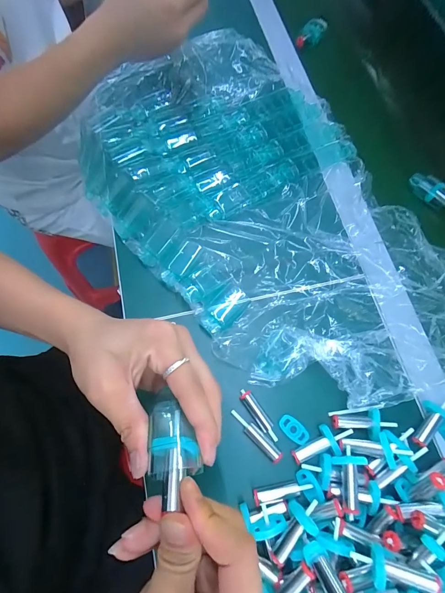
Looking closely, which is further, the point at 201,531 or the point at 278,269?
the point at 278,269

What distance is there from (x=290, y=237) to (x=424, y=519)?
29.7 cm

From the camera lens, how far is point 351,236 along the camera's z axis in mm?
385

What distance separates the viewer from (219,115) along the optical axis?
0.457 metres

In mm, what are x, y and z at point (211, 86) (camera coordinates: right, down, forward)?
(-17, -324, 475)

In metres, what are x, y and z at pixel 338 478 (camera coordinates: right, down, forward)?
(0.111, 0.176, 0.297)

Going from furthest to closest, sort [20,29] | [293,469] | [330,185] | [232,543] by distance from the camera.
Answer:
[20,29] > [330,185] > [293,469] > [232,543]

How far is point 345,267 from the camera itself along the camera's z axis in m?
0.354

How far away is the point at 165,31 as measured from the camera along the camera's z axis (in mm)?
390

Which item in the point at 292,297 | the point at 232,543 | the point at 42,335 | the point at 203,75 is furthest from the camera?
the point at 203,75

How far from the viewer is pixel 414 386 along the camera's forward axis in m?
0.311

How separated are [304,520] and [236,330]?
180mm

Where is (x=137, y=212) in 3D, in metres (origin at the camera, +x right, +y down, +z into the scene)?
(-0.108, -0.105, 0.388)

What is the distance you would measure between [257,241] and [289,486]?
0.266 meters

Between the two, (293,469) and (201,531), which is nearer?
(201,531)

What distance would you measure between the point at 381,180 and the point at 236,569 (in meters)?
0.941

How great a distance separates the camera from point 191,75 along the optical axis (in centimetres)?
48.7

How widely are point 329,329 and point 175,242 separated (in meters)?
0.205

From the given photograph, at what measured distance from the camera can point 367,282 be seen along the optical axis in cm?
34.4

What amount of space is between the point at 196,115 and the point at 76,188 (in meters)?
0.279

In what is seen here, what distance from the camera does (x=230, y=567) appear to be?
6.15 inches

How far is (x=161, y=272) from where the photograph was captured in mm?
370

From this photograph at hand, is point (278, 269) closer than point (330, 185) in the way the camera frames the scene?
Yes
